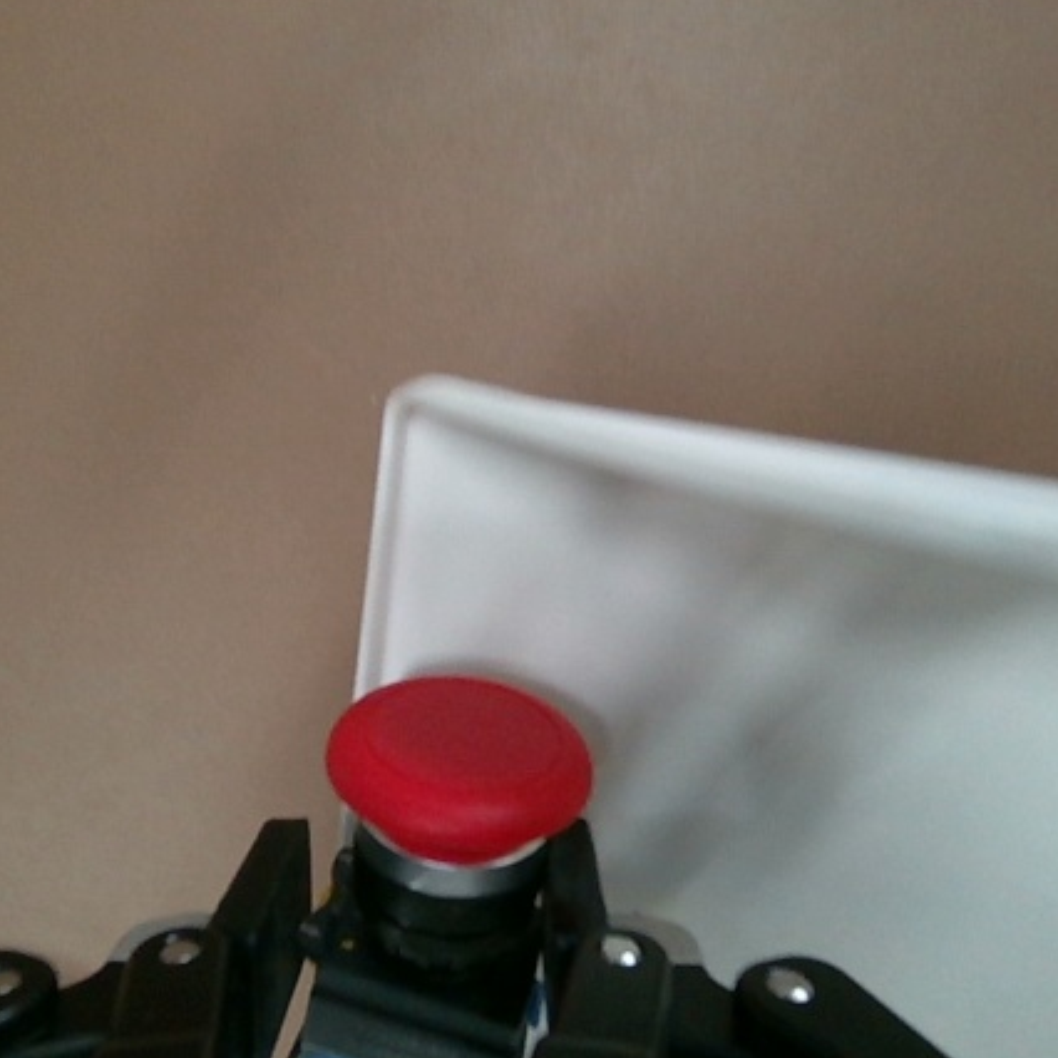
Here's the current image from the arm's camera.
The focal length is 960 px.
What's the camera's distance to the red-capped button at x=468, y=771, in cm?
13.8

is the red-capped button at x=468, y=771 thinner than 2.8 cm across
no

